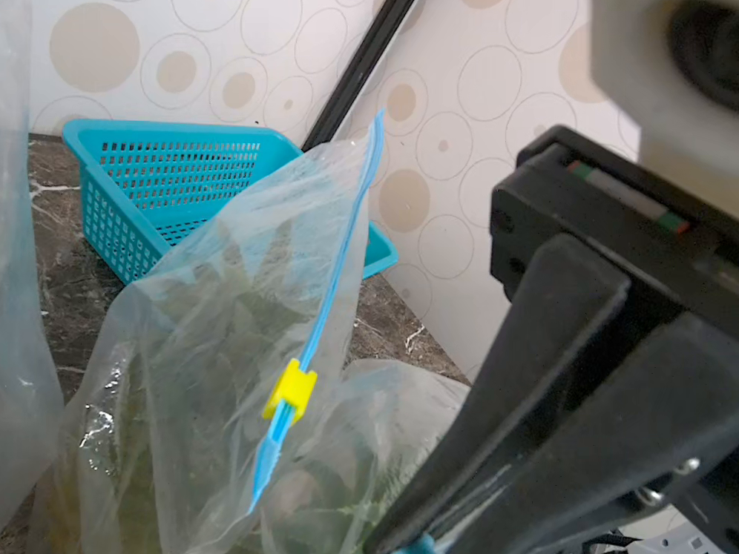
The estimated depth of the spot at pixel (241, 35) from the camera is 73.3 centimetres.
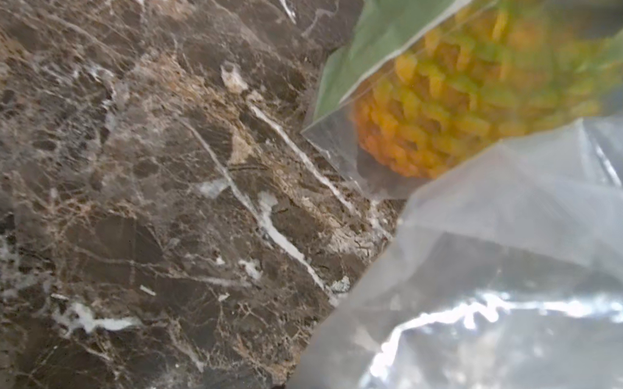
The estimated depth of the spot at pixel (149, 133) from the camera is 18.7 centimetres.
